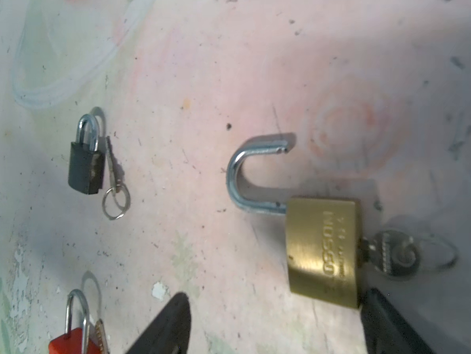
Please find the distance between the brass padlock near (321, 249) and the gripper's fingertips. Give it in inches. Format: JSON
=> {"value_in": 1.0}
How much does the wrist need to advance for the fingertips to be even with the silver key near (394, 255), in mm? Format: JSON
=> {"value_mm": 5}
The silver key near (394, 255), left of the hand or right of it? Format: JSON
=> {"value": "right"}
